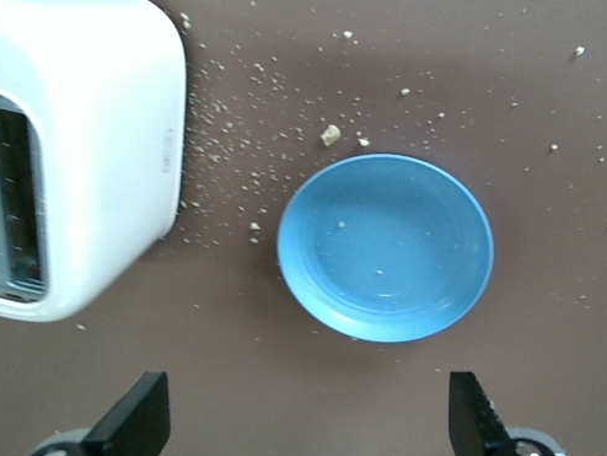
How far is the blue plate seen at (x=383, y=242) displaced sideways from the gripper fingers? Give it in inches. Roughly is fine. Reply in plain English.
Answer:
Lining my fingers up with the blue plate seen at (x=383, y=242) takes a sideways move of 2in to the right.
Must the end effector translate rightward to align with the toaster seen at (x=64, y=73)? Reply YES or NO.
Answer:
NO.
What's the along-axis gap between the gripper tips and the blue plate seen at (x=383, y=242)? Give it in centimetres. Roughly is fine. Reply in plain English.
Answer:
Along the gripper's pointing direction, the blue plate seen at (x=383, y=242) lies ahead of the fingertips by 29cm.
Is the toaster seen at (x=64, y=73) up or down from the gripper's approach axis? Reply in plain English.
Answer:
To aim directly at the toaster seen at (x=64, y=73), the end effector must shift, in its own frame, up.
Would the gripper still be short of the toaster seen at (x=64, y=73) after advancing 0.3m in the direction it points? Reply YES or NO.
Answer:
NO.
